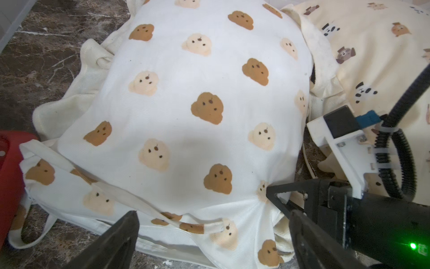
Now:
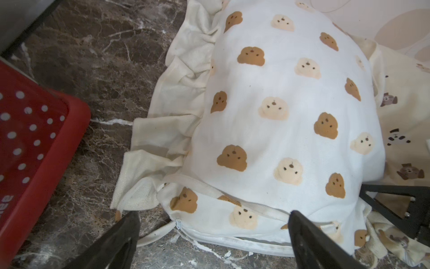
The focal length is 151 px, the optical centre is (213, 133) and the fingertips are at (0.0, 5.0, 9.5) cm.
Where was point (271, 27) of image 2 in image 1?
[174, 5]
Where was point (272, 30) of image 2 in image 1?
[173, 8]
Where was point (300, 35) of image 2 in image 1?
[203, 12]
